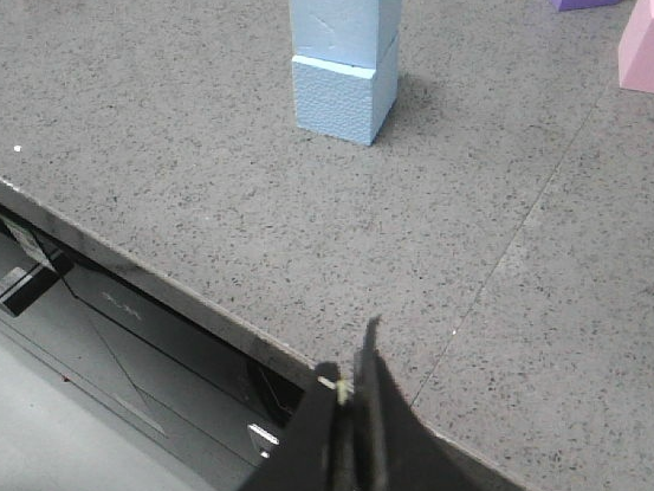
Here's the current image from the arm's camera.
[request] depth of point (532, 335)
[reply] approximately 328mm
[request] Which object, point (116, 55) or point (102, 448), has more distance to the camera?
[reply] point (102, 448)
[request] Checking: how far is point (245, 117) from my camera right now?
[reply] approximately 454mm
[request] the depth at point (167, 291)?
[reply] approximately 372mm
